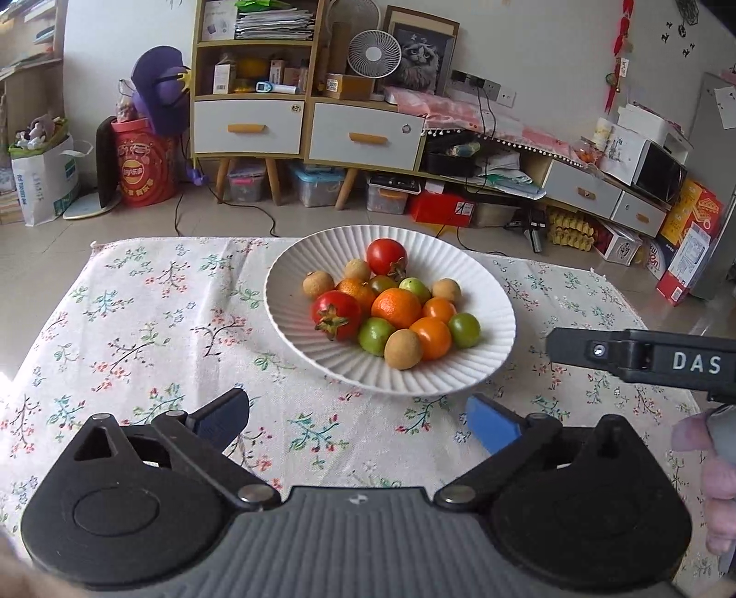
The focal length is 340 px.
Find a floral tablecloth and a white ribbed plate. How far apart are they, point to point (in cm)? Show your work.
Floral tablecloth: at (138, 322), depth ≈ 26.0 cm
White ribbed plate: at (295, 322), depth ≈ 24.5 cm
Gap across the image ≈ 14.9 cm
Depth gap = 26.0 - 24.5 = 1.5 cm
Straight-line distance = √(gap across the image² + depth gap²) = √(14.9² + 1.5²) = 15.0 cm
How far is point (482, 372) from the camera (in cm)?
22.2
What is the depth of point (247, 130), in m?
0.914
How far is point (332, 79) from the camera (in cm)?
87.1
